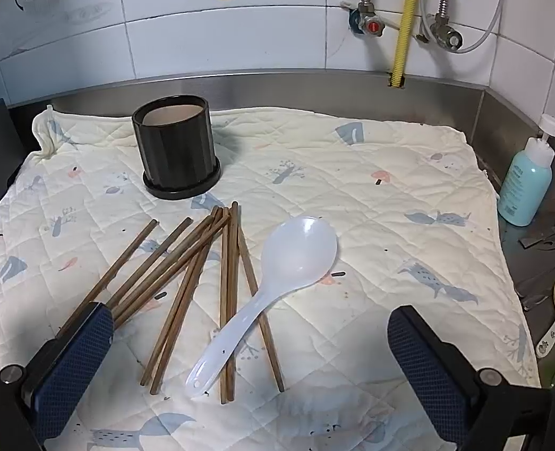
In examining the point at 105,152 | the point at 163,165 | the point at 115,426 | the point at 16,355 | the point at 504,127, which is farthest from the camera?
the point at 105,152

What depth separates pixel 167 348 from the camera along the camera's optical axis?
0.27 m

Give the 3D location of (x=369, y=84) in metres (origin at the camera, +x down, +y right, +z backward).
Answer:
(-0.229, 0.156, -0.489)

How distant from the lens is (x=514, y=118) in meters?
0.41

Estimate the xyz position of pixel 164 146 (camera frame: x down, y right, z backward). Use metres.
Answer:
(-0.095, -0.137, -0.372)

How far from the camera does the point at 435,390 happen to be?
0.245ft

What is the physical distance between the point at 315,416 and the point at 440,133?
0.49 meters

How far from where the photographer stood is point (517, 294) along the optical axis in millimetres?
304

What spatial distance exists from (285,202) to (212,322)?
0.619 ft

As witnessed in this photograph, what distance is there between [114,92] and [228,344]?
469 mm

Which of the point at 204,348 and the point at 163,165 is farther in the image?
the point at 163,165

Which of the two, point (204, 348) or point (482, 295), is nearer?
point (204, 348)

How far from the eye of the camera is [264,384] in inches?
9.66

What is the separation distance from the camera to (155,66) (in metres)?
0.48

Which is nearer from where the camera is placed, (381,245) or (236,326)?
(236,326)

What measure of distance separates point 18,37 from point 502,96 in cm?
92.1

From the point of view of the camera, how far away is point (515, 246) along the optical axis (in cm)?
36.2

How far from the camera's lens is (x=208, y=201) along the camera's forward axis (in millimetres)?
422

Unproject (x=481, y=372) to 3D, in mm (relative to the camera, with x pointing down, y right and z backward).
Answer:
(40, 55, -68)

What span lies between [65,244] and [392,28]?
58.5 centimetres

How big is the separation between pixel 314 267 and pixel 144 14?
18.46 inches

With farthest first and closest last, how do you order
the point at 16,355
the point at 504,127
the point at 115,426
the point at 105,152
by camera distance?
the point at 105,152 > the point at 504,127 > the point at 16,355 > the point at 115,426

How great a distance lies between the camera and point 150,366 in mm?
251
